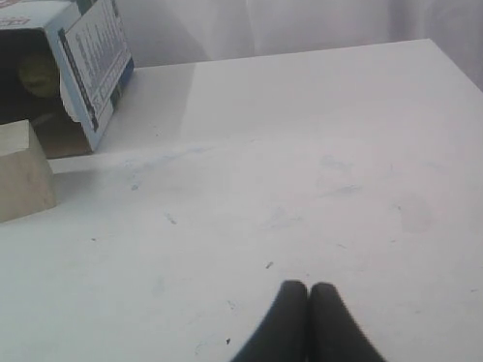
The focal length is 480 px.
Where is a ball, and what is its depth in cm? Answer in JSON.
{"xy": [39, 72], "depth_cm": 45.4}
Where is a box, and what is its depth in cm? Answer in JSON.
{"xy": [92, 43], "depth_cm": 54.7}
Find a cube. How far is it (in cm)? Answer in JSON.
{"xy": [21, 171], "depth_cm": 42.1}
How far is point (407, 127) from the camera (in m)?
0.523
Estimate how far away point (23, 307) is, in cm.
35.5
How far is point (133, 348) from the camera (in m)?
0.316
